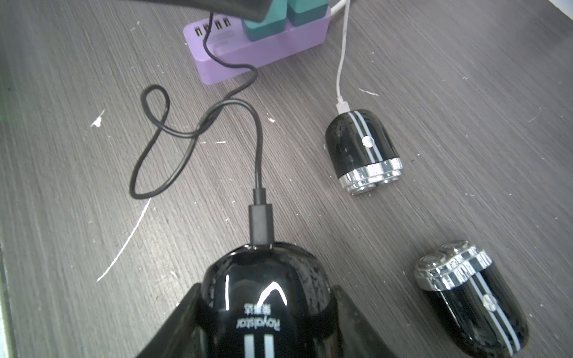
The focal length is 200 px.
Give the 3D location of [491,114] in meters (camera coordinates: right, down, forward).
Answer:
(0.242, -0.069, 0.225)

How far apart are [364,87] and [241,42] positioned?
0.142 meters

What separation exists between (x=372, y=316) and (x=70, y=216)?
27.1cm

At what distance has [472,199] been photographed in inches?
7.69

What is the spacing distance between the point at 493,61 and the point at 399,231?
250 millimetres

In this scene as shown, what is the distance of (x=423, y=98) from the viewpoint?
0.228 m

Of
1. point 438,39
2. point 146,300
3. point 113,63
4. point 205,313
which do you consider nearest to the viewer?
point 205,313

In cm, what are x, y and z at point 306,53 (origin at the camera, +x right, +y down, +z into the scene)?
(3.5, -14.2, 24.1)

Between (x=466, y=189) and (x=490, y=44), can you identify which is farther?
(x=490, y=44)

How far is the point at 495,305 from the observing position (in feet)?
0.457

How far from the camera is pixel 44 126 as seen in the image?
0.662 ft

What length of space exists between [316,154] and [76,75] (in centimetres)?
27.5

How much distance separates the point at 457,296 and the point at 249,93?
9.49 inches

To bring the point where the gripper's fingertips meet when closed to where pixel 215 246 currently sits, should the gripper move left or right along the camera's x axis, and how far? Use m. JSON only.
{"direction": "left", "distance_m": 0.054}

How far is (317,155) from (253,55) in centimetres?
12.2

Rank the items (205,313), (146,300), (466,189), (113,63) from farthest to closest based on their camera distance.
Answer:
(113,63) > (466,189) > (146,300) > (205,313)

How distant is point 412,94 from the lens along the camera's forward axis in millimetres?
229

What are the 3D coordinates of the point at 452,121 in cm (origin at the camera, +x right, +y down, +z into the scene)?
(19.4, -6.0, 22.1)

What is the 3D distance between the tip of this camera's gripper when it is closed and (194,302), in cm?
3.7

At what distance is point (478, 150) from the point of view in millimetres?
211

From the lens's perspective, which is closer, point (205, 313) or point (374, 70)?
point (205, 313)

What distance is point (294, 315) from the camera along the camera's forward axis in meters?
0.069

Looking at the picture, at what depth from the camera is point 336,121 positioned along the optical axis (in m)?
0.184

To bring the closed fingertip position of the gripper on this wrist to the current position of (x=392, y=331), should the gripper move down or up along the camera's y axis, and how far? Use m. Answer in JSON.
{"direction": "down", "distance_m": 0.063}

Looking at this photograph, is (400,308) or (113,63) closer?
(400,308)

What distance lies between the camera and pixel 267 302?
70mm

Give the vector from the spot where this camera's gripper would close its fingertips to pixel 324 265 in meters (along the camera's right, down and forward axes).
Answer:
(0.040, 0.018, 0.077)
